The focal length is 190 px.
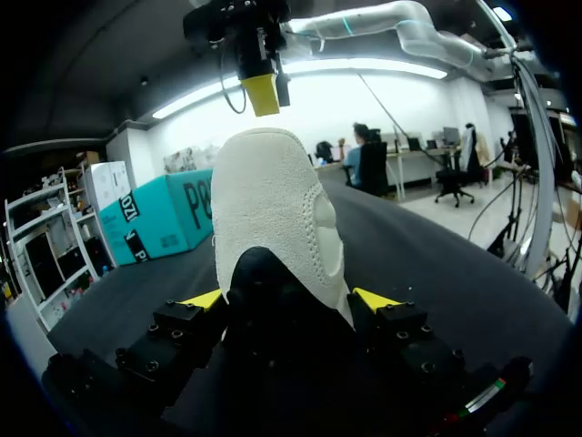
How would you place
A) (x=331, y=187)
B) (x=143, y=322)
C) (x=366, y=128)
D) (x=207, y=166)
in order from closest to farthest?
1. (x=143, y=322)
2. (x=331, y=187)
3. (x=366, y=128)
4. (x=207, y=166)

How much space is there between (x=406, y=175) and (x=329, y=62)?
8.350 feet

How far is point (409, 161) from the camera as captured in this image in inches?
124.76

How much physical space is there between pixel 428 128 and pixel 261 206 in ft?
14.852

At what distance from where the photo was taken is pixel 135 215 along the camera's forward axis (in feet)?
1.018

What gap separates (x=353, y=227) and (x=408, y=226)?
8.3 cm

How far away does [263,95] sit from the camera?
123 millimetres

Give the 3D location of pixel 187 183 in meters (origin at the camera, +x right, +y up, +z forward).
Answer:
(-0.226, 0.087, 0.369)

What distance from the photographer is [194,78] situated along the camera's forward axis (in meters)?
2.354

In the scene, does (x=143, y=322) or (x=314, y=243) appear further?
(x=143, y=322)

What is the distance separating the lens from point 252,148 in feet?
0.272

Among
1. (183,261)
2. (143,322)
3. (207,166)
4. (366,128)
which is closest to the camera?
(143,322)

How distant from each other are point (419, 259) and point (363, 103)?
3.687m

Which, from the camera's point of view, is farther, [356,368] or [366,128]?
[366,128]

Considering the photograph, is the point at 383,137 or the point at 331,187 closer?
the point at 331,187

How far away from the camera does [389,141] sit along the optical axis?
289.6 centimetres

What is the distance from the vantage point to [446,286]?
11.0 centimetres

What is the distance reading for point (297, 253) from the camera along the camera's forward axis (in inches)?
3.19

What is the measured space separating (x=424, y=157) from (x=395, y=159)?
1000 mm

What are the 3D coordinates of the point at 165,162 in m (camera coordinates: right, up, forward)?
(-2.487, 1.196, 3.051)

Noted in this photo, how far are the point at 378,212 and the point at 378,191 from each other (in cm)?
215.1

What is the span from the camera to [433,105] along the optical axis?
9.025 ft

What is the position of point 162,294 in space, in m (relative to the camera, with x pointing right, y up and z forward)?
(-0.170, -0.093, 0.198)
